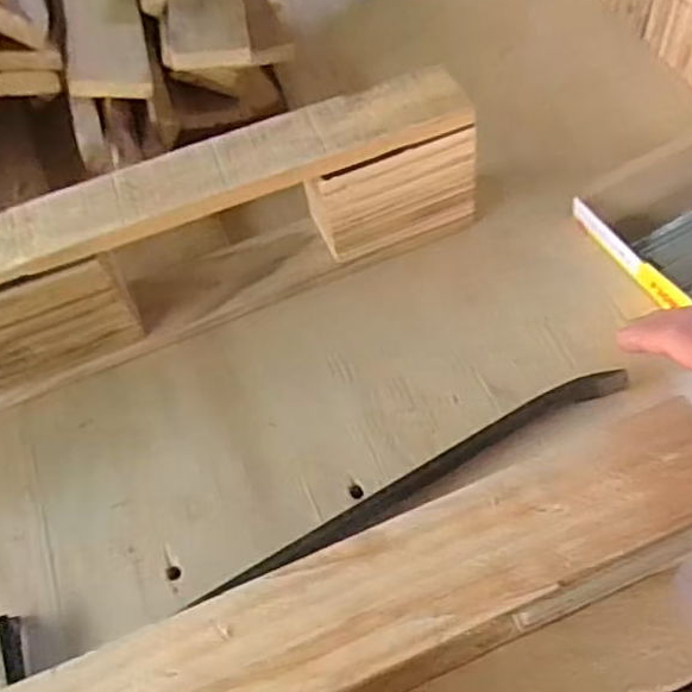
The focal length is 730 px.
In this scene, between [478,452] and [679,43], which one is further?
[679,43]

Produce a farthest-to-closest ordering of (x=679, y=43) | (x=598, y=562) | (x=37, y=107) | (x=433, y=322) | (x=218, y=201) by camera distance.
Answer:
(x=37, y=107), (x=679, y=43), (x=433, y=322), (x=218, y=201), (x=598, y=562)

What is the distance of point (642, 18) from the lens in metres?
0.675

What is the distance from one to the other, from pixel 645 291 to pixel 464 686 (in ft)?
1.017

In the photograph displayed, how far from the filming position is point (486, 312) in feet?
1.803

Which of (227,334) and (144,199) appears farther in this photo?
(227,334)

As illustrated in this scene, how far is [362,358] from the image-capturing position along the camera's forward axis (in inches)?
21.29

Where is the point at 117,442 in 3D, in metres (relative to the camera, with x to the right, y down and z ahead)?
(-0.163, 0.070, 0.534)

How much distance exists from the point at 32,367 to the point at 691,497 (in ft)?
1.449

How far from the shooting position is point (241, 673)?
325 millimetres

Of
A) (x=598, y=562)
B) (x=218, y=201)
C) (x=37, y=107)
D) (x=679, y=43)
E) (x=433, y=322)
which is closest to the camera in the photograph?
(x=598, y=562)

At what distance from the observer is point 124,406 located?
0.547 m

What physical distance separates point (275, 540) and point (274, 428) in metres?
0.081

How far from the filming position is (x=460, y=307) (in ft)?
1.814

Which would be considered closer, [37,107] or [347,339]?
[347,339]

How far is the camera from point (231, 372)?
548mm

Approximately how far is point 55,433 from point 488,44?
1.692ft

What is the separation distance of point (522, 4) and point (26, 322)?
1.810ft

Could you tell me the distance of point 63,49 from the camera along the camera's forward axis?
1.958ft

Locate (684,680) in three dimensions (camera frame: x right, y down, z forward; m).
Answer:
(0.189, 0.187, 0.394)

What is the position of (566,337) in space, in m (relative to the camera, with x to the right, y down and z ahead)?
(0.161, -0.006, 0.528)

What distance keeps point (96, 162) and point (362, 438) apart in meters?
0.290

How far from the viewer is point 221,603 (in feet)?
1.112
